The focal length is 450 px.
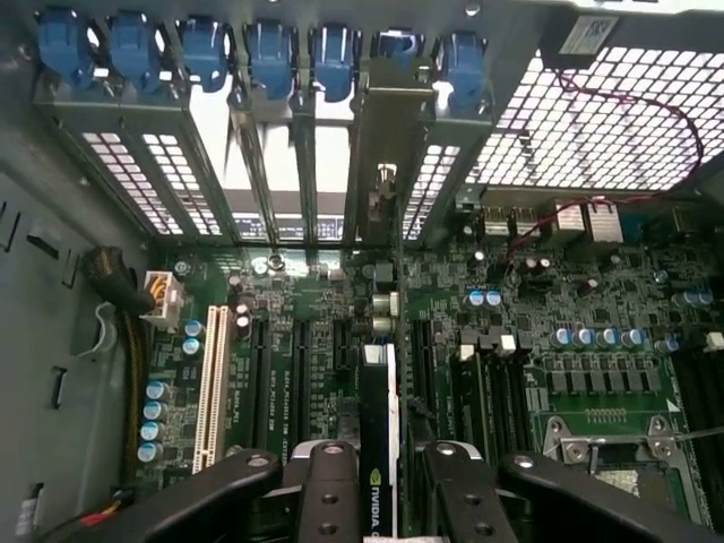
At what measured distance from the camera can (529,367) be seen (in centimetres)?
23.3

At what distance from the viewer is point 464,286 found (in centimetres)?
24.6

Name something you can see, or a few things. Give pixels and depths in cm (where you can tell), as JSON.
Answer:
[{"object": "motherboard", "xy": [566, 341], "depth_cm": 23.0}, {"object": "blue clips", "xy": [273, 51], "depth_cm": 13.4}, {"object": "gpu", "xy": [379, 386]}, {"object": "silver bracket", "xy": [390, 136], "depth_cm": 15.8}]

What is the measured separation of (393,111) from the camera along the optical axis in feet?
0.483

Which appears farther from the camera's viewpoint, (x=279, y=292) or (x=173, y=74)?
(x=279, y=292)

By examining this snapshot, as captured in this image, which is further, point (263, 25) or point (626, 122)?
point (626, 122)

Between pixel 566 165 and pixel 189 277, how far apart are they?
19.7cm

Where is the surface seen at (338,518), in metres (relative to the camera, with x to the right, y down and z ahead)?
(-0.004, 0.042, 0.077)

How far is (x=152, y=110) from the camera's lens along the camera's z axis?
0.143m

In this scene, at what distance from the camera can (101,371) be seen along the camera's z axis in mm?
186

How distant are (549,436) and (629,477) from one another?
0.043m

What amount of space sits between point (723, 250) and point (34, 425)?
0.351 m

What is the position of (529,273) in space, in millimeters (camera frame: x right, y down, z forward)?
(95, -2, 249)

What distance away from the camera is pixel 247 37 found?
135 mm

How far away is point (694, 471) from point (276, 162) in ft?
0.824

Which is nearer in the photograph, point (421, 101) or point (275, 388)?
point (421, 101)

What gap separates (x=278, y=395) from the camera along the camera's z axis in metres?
0.219

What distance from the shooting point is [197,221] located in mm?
216
